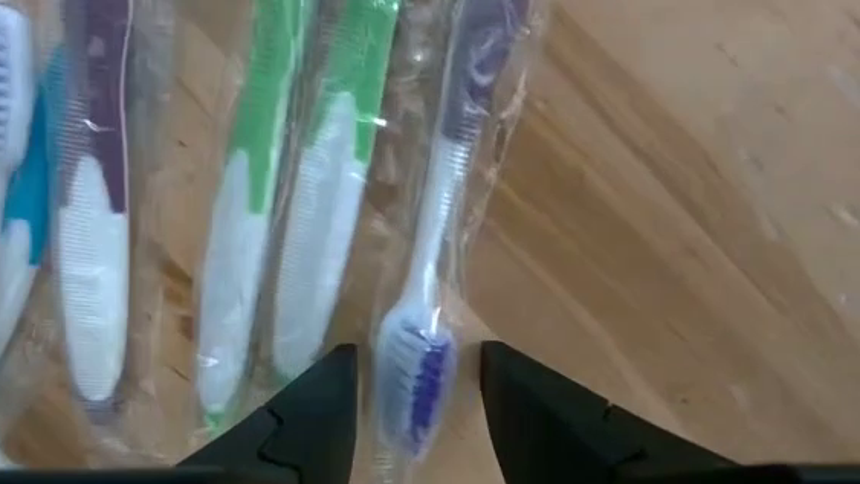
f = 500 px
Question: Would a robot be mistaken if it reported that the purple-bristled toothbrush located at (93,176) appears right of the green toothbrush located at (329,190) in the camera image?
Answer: Yes.

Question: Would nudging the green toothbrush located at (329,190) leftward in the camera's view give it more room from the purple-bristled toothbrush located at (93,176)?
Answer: No.

